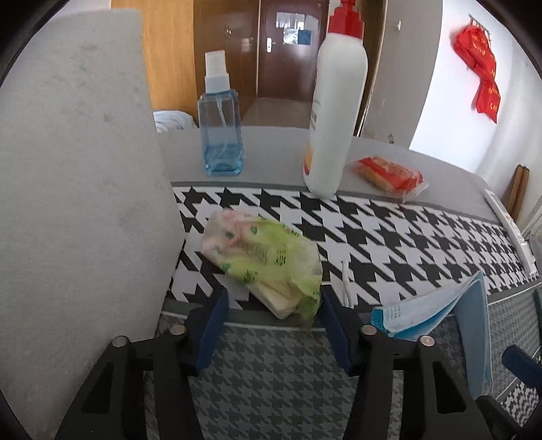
| pixel (256,280)/pixel (110,321) closer to camera | pixel (110,321) |
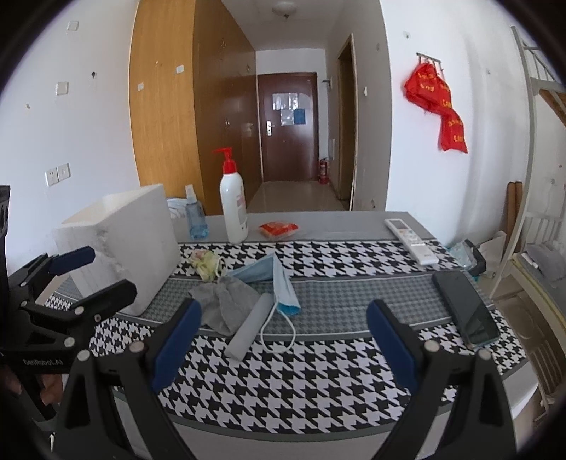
| pixel (399,344)/pixel (430,291) closer to camera | pixel (399,344) |
